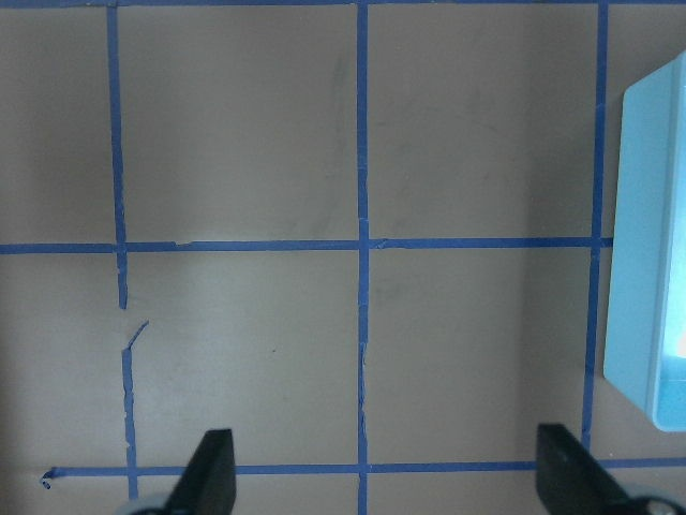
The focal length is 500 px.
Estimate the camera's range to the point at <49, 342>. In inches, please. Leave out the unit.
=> 20.2
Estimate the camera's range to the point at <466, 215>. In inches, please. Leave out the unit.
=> 19.9
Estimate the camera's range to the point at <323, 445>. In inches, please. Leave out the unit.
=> 20.8
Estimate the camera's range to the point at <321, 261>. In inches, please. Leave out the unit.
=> 20.0
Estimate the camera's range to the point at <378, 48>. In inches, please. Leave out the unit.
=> 19.2
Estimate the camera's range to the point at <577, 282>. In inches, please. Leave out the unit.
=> 20.3
